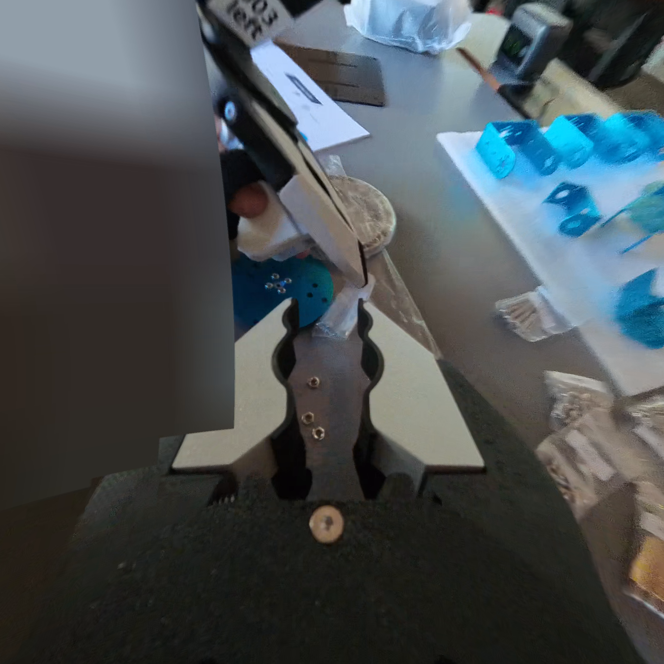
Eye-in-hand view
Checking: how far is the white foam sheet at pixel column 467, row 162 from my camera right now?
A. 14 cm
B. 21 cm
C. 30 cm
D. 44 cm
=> C
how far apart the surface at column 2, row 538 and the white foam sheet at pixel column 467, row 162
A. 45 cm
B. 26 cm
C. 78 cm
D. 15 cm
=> A
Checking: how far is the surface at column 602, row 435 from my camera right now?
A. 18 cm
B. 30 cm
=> A
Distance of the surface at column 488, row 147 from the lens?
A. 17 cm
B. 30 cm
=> B
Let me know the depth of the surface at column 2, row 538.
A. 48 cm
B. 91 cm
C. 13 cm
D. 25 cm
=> C
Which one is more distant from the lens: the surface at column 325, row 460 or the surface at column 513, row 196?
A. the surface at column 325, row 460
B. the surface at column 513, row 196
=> B
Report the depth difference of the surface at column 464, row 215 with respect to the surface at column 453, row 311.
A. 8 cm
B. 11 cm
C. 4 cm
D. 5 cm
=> D
